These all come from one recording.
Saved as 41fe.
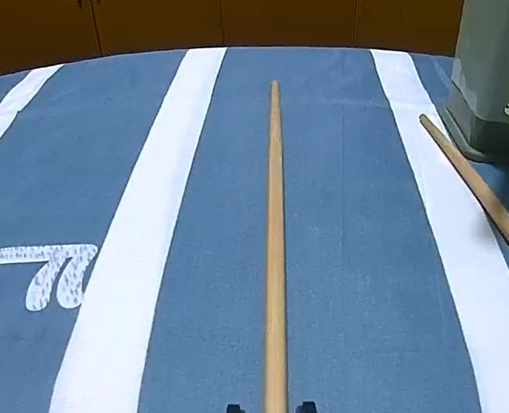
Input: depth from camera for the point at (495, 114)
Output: 8.1 inches
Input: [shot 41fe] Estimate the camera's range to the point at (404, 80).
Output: 11.4 inches
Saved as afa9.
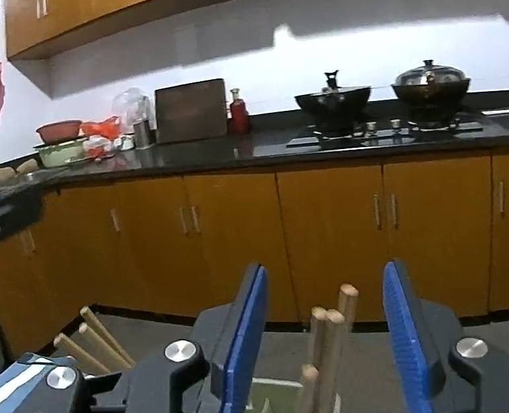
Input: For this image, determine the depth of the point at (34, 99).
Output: 91.1 inches
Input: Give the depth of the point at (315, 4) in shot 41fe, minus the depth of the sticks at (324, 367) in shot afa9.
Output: 41.1 inches
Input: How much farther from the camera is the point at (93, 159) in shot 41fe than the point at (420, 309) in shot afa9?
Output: 5.5 inches
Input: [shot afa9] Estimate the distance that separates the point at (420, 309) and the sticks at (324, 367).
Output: 5.3 inches
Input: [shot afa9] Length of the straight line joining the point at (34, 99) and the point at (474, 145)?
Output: 98.4 inches
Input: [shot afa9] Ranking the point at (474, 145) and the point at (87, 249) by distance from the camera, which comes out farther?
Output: The point at (87, 249)
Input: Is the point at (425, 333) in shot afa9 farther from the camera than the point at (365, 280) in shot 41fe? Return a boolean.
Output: False
